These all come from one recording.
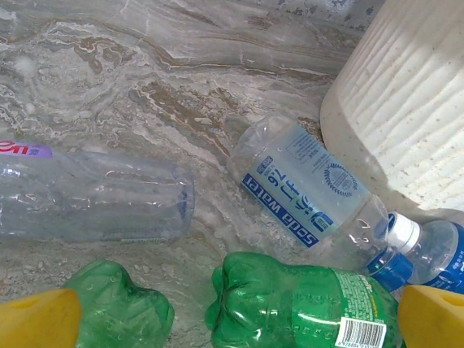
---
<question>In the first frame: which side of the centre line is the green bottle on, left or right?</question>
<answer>right</answer>
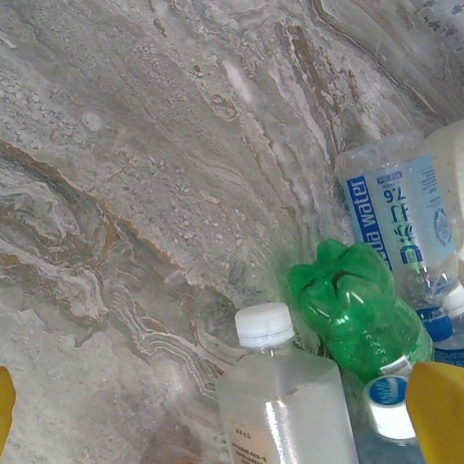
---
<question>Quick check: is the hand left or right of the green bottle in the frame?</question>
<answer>left</answer>
